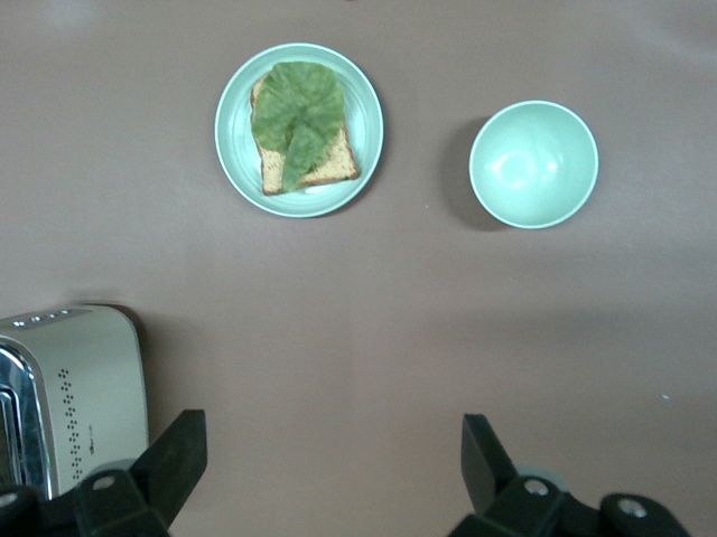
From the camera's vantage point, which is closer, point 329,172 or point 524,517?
point 524,517

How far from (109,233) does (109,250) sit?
2.2 cm

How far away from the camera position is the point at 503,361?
539 millimetres

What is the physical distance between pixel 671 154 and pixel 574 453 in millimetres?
380

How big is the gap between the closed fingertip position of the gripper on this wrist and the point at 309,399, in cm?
41.4

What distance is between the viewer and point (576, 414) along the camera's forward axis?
0.539 m

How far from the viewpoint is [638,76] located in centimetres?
49.3

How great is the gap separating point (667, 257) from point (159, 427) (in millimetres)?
678

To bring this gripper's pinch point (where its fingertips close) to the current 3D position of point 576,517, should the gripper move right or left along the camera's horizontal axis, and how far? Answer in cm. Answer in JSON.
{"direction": "right", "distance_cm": 6.0}

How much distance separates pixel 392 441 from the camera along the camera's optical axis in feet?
1.836

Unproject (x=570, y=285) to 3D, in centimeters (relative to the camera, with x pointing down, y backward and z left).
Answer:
(1.5, -52.3, -25.2)

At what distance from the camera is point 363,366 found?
552 millimetres

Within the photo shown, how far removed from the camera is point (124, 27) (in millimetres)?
526

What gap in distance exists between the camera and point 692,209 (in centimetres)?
50.4

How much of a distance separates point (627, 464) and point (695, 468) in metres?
0.079

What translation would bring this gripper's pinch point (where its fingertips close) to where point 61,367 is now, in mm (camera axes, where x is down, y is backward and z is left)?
(31, -261, 287)

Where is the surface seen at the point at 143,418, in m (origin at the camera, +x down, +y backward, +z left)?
(0.187, -0.553, 0.280)

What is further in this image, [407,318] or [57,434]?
[407,318]

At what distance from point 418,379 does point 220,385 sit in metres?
0.258

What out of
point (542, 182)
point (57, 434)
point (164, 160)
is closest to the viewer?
point (57, 434)

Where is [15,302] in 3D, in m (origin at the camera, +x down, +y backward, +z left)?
(0.039, -0.574, 0.463)

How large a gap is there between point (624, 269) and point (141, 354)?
2.026 feet

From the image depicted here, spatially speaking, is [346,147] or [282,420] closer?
[346,147]

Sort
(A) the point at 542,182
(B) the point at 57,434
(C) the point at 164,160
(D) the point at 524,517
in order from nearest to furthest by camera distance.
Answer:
(D) the point at 524,517 < (B) the point at 57,434 < (A) the point at 542,182 < (C) the point at 164,160

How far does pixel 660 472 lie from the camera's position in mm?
539

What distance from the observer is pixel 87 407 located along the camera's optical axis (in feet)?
1.488

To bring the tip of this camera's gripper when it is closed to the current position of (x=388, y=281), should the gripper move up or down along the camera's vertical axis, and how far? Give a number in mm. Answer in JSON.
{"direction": "up", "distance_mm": 52}
